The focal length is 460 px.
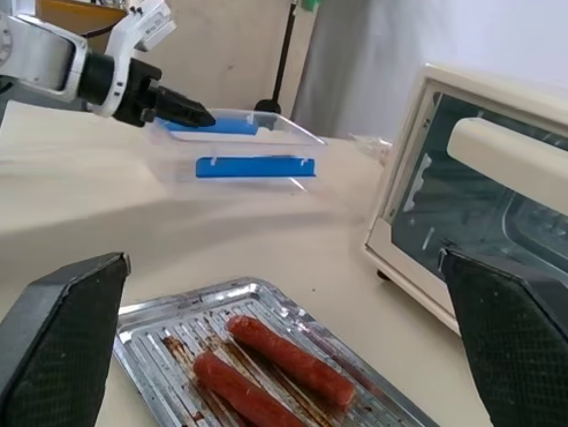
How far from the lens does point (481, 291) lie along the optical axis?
85 mm

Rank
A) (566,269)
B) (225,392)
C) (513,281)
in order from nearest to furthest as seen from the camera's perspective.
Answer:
1. (513,281)
2. (225,392)
3. (566,269)

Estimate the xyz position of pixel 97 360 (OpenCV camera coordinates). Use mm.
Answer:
(-33, 26, 78)

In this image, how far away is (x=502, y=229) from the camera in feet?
1.263

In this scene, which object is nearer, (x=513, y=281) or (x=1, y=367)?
(x=1, y=367)

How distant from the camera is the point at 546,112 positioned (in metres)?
0.289

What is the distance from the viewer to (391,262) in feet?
1.331

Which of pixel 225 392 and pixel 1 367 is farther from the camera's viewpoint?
pixel 225 392

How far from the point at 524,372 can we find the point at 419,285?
12.43 inches

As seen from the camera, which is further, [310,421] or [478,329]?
[310,421]

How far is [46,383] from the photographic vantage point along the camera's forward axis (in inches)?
2.39

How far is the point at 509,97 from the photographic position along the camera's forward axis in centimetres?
30.9

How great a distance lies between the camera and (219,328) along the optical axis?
32.3 centimetres

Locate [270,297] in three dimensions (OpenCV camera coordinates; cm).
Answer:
(-1.1, 6.9, 36.8)

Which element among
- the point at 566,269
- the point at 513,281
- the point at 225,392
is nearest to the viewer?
the point at 513,281

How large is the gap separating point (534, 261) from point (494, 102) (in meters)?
0.144

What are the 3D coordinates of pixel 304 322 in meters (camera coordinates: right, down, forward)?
(0.016, 0.084, 0.343)

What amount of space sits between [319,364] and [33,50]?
32.8 centimetres

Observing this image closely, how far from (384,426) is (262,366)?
83 millimetres

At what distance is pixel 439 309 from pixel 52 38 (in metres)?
0.381

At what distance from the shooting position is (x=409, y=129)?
0.395 meters

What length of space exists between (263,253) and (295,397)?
19.3cm

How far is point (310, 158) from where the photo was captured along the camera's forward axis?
0.573 meters
